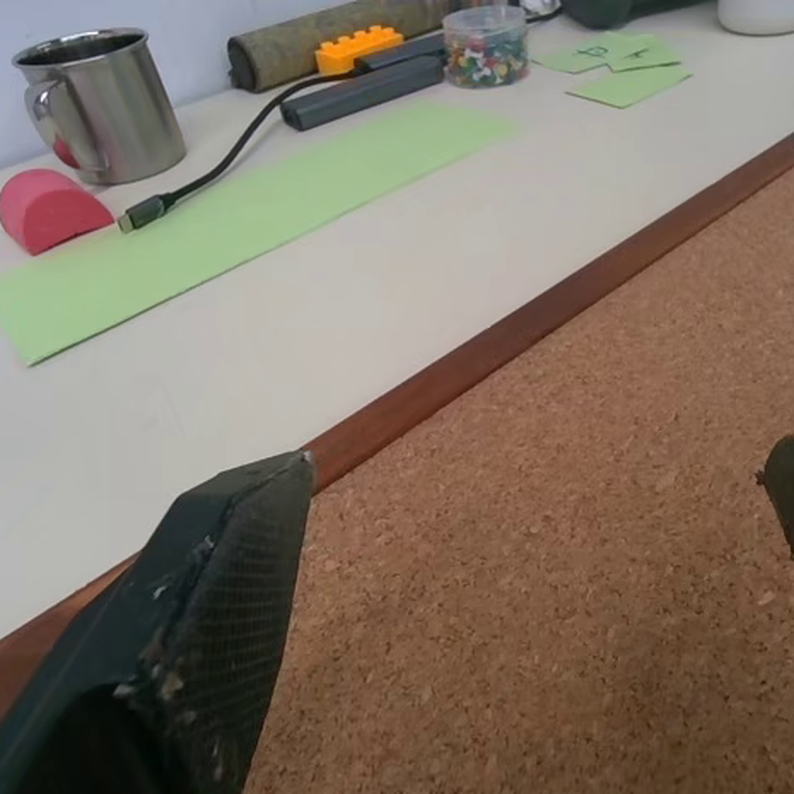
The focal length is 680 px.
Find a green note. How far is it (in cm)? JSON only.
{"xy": [82, 289], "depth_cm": 32.6}
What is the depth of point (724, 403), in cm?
20.3
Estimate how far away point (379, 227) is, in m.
0.339
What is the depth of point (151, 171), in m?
0.426
